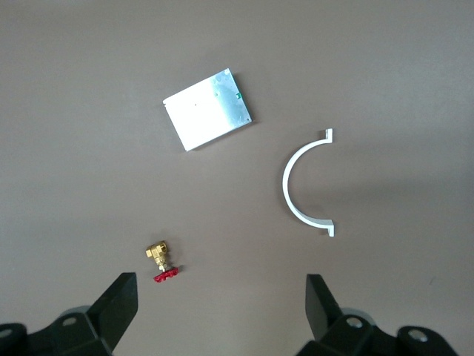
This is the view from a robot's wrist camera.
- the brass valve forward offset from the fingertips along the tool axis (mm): 401
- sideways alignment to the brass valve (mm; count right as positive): -149
